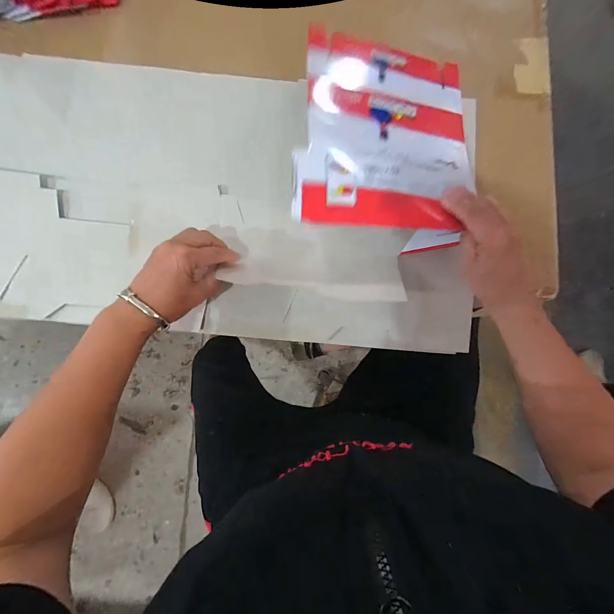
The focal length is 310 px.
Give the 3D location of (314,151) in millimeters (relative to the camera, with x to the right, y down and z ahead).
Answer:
(9, -182, 356)

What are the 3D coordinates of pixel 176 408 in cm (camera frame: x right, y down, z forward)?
(-44.5, 34.4, 103.8)

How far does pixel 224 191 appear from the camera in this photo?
1.367ft

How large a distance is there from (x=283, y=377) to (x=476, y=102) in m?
0.891

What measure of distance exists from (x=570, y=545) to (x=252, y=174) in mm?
506

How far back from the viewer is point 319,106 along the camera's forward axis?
37.7cm

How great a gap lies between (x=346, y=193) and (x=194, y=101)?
0.831 ft

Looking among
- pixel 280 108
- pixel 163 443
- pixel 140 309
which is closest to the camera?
pixel 140 309

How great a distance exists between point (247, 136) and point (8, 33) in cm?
43.8

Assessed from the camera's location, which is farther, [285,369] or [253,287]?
[285,369]

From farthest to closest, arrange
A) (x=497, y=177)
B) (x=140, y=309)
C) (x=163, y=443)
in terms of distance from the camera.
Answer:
(x=163, y=443), (x=497, y=177), (x=140, y=309)

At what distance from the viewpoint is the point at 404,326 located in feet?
1.315

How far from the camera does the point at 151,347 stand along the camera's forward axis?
1061 millimetres

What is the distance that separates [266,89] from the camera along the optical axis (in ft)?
1.302

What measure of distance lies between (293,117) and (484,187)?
0.285m

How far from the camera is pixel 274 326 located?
392 mm

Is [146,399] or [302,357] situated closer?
[302,357]

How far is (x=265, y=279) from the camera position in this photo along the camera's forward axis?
0.402 meters

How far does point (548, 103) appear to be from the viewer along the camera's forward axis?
45.0cm

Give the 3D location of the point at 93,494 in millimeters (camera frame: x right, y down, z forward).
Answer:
(-670, 591, 960)

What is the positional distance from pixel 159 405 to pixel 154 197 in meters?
0.847

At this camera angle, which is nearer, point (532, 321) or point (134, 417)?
point (532, 321)

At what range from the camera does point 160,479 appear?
99.1 centimetres
